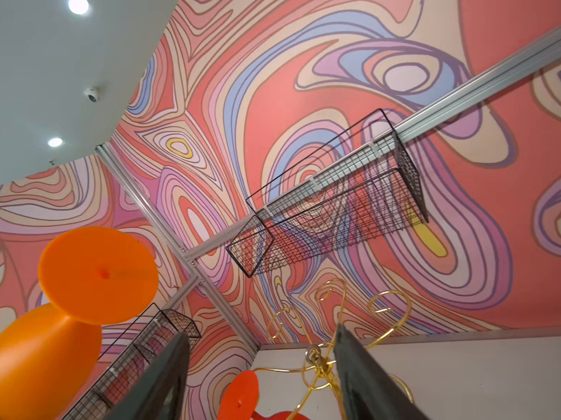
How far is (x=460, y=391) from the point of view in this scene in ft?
1.608

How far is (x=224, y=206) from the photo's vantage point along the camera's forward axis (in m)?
0.739

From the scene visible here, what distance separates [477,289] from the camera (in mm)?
545

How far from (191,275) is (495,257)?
881 mm

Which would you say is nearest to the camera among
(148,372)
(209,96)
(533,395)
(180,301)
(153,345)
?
(148,372)

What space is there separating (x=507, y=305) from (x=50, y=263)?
74.6 centimetres

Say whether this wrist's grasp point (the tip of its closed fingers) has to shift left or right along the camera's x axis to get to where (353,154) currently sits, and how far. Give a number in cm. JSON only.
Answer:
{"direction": "right", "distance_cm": 14.7}

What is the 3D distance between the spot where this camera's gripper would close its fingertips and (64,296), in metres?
0.138

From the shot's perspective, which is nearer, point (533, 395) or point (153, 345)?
point (533, 395)

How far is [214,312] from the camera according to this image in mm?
920

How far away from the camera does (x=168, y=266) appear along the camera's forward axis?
0.849m

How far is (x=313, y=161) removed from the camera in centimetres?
56.8

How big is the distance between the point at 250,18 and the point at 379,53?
0.886 feet

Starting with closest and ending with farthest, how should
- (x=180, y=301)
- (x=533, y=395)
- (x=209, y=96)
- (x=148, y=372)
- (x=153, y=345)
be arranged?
(x=148, y=372) < (x=533, y=395) < (x=209, y=96) < (x=153, y=345) < (x=180, y=301)

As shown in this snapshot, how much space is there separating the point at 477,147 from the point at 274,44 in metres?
0.420

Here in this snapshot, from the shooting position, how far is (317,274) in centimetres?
71.1

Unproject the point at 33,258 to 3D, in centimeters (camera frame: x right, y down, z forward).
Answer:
(-67.6, 12.4, 58.2)

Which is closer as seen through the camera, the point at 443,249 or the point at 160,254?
the point at 443,249

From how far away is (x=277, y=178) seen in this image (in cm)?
62.6

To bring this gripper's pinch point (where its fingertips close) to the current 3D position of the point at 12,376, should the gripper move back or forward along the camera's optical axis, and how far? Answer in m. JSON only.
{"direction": "forward", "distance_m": 0.068}

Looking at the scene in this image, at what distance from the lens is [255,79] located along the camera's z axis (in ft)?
1.764

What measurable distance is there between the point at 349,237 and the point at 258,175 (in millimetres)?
282

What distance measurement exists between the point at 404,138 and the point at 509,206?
221 mm

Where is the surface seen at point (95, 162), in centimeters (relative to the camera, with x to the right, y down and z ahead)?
(-66.7, -16.0, 78.6)

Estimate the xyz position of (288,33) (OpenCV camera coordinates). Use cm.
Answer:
(1.3, -33.0, 47.5)

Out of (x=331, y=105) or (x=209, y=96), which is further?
(x=209, y=96)

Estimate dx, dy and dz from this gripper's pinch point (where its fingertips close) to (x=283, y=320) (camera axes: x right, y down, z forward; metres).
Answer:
(0.012, 0.324, 0.766)
